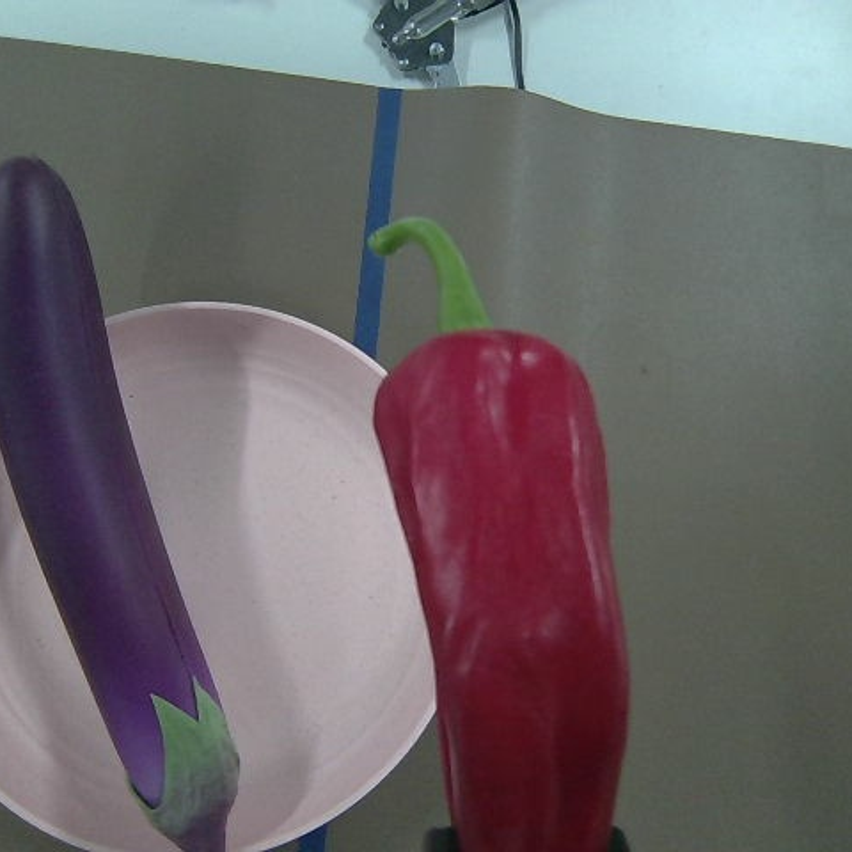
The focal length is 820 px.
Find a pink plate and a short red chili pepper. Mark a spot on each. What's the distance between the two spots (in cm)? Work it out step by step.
Pink plate: pixel (249, 400), depth ≈ 33.2 cm
Short red chili pepper: pixel (487, 426), depth ≈ 12.1 cm
Difference across the image ≈ 9.1 cm
Depth difference = 33.2 - 12.1 = 21.1 cm
Straight-line distance = √(difference across the image² + depth difference²) = √(9.1² + 21.1²) = 23.0 cm
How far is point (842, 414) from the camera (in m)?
0.364
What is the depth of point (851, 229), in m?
0.378
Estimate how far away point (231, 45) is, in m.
0.472
